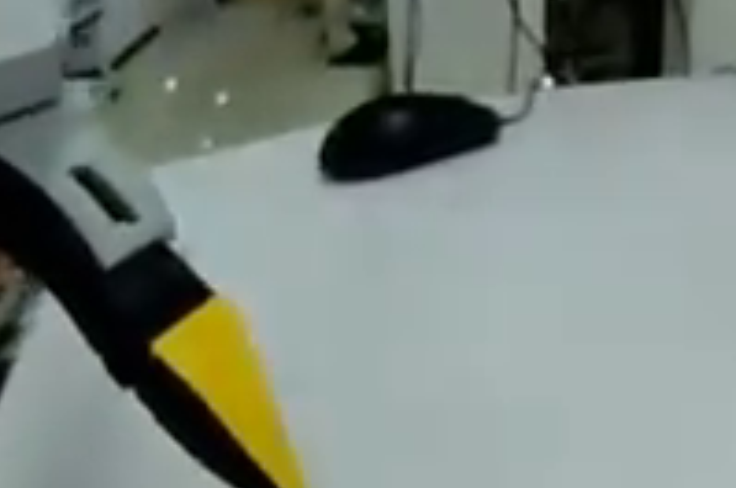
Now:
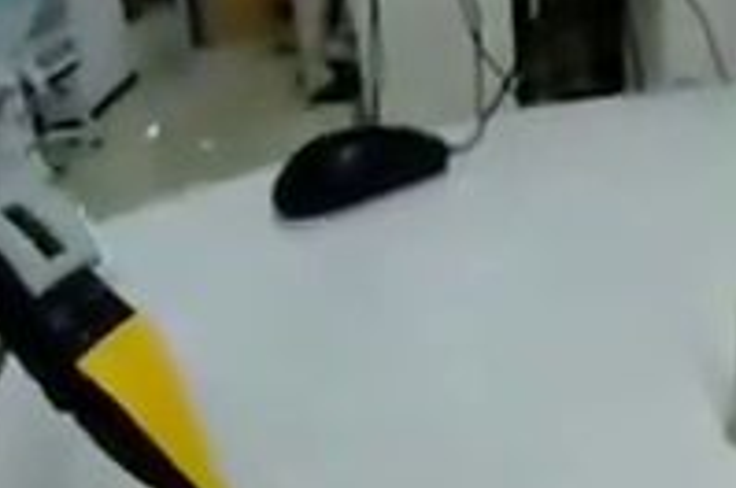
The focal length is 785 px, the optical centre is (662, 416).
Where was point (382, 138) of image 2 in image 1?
[432, 106]
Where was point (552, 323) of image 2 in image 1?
[610, 306]
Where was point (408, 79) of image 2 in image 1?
[445, 46]
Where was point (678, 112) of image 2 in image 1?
[728, 98]
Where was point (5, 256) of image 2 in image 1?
[72, 221]
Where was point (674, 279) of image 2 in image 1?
[730, 268]
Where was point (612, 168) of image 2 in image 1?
[662, 151]
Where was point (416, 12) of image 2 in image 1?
out of view
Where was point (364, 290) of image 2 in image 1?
[414, 260]
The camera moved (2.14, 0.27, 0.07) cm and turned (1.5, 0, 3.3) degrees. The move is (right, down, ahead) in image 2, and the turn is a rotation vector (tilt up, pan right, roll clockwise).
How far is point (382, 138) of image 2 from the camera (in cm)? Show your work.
Match in image 1: (432, 106)
Lens distortion: too large to triangulate
Depth by eye ≈ 42.6 cm
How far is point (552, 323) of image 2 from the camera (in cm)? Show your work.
Match in image 1: (610, 306)
Lens distortion: small
With the camera's turn undone = (610, 306) rotated by (-1.5, 0, -3.3) degrees = (605, 330)
Disparity in x = 605 − 552 = 53 px
Pixels from centre = 605 − 662 = -57 px
Depth = (focal length × move right − pixels from centre × move ahead) / disparity = (785 × 2.14 − (-57) × 0.07) / 53 = (1679.9 − (-3.99)) / 53 = 1683.89 / 53 = 31.8 cm
